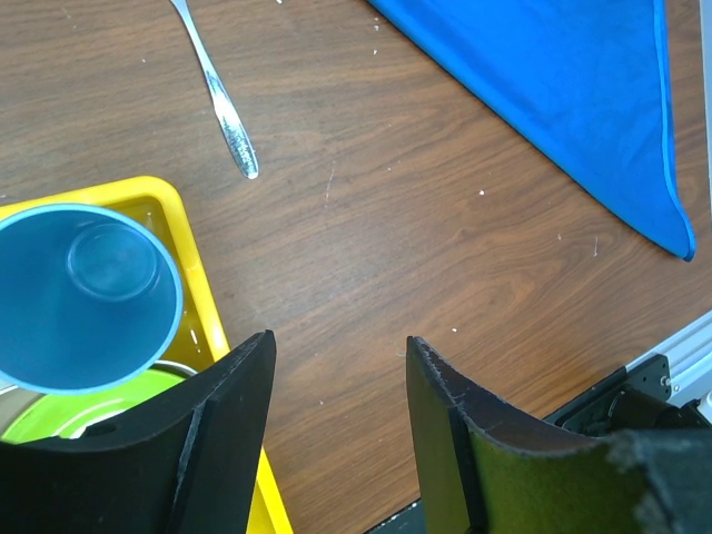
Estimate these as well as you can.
lateral gap from the gripper to the small round blue cup:
Left: 182 millimetres
the green plate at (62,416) left/right of gripper:
Left
L/R of the fork w.r.t. gripper:
Left
